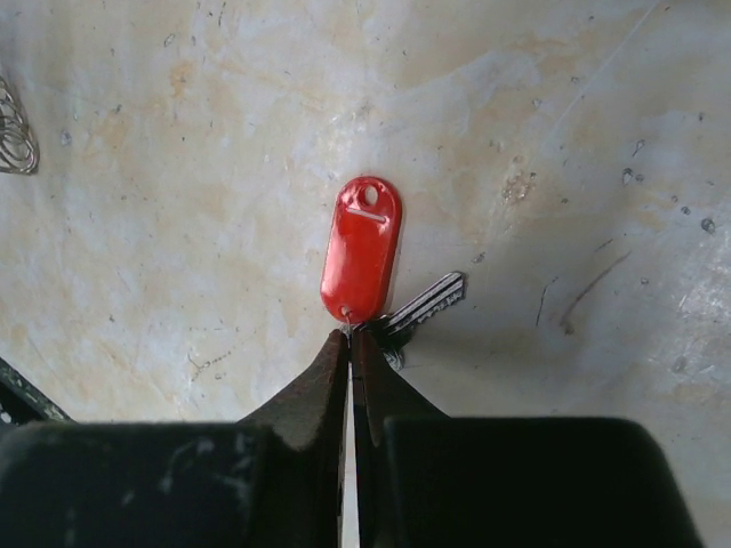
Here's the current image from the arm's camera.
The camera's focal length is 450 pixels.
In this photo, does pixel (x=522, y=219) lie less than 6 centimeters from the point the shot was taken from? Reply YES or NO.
NO
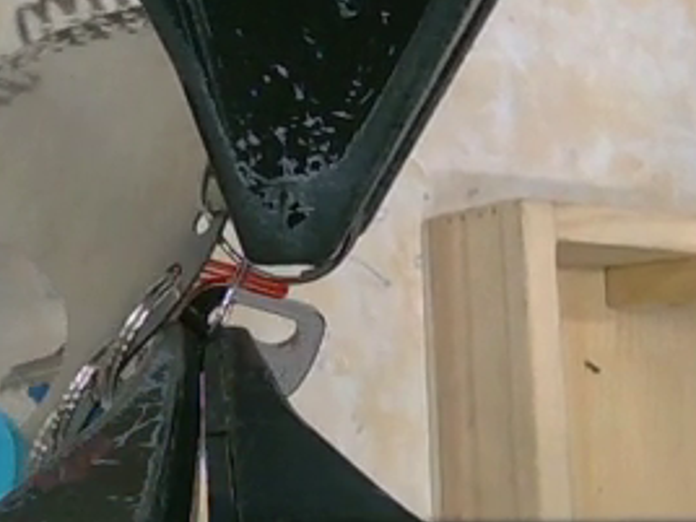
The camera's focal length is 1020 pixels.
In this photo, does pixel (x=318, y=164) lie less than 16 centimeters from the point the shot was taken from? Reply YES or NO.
YES
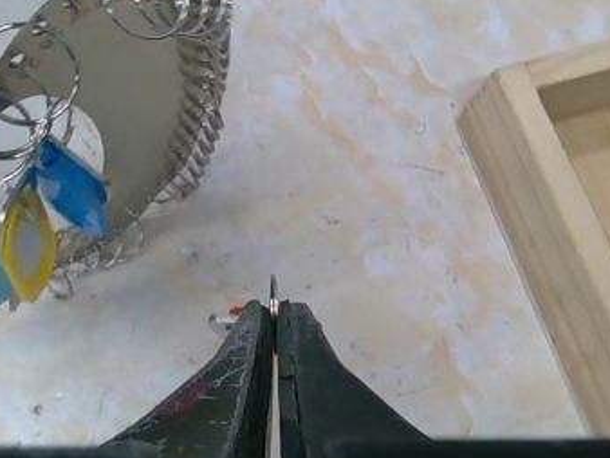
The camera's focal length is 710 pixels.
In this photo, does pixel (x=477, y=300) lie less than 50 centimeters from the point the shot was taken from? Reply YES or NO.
YES
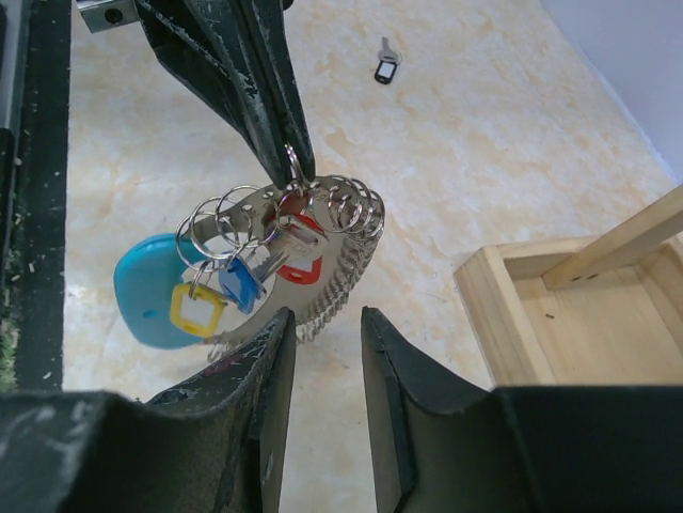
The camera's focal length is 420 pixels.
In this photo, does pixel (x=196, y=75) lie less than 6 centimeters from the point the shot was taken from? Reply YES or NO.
NO
